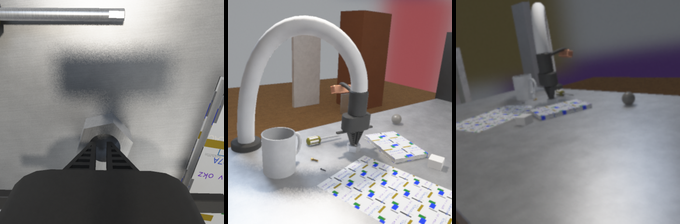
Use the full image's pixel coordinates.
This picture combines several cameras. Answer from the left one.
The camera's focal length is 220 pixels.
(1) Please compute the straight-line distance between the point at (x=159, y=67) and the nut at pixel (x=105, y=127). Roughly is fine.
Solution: Straight line: 6 centimeters.
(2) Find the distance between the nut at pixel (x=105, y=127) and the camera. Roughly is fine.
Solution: I'd say 16 centimeters.
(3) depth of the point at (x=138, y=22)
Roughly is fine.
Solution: The point at (x=138, y=22) sits about 15 centimeters away.
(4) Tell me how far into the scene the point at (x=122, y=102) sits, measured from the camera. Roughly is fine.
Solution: About 17 centimeters from the camera.
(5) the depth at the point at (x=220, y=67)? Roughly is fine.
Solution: Maybe 17 centimeters.
